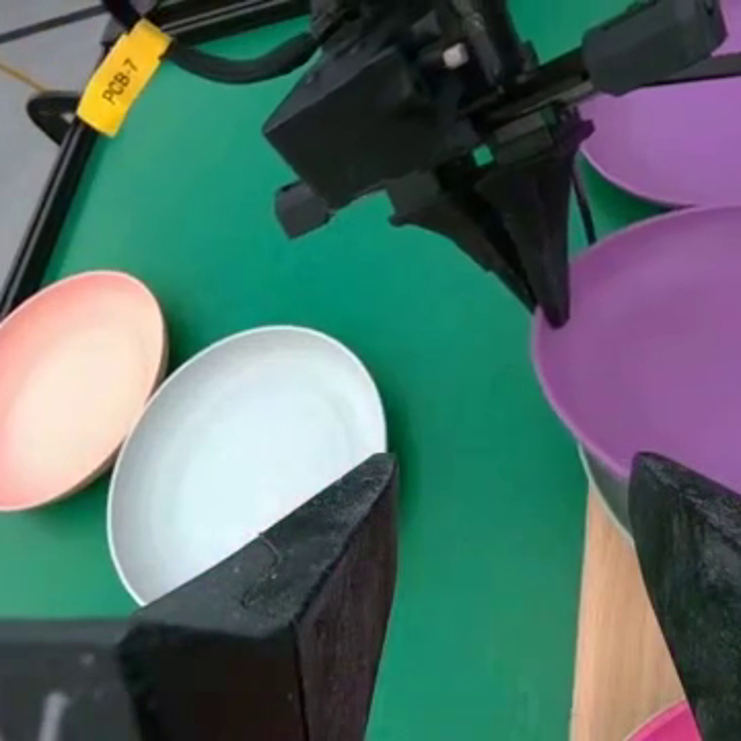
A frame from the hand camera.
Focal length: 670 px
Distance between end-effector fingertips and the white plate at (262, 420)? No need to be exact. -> 0.36 m
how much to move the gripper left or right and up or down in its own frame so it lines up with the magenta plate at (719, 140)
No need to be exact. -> 0.16 m to the right; 0.05 m up
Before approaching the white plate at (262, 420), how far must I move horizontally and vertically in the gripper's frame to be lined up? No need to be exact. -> 0.14 m to the left; 0.12 m down
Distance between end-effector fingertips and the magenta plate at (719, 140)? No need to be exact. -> 0.40 m
